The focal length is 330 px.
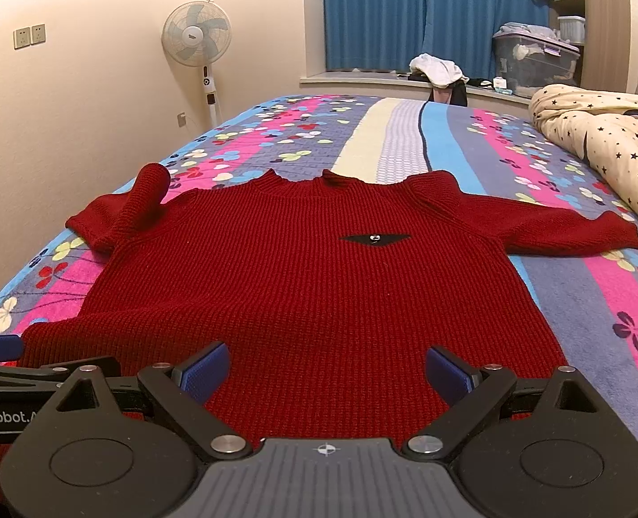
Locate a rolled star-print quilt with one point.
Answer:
[621,148]

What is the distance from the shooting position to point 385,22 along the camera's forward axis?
210.3 centimetres

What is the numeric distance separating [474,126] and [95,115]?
169.0 centimetres

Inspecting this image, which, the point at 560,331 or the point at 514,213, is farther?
the point at 514,213

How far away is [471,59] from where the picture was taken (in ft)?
6.858

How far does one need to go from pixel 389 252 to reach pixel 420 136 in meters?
0.643

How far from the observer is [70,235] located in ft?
1.556

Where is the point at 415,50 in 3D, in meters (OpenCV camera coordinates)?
(0.740, -1.645, 2.179)

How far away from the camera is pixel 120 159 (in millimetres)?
1508

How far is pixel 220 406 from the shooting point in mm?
229

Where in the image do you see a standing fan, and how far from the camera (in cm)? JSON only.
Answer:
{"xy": [196, 36], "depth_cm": 155.1}

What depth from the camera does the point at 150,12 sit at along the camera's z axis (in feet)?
4.520

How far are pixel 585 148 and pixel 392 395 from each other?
1034mm

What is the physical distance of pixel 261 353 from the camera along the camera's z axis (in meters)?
0.261

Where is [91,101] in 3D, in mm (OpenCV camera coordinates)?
(-1103, -769, 1213)

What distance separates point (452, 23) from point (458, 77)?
0.749m

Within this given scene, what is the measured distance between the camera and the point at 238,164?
69.9 cm

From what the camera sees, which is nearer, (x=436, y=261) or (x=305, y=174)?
(x=436, y=261)

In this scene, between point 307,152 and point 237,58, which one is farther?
point 237,58
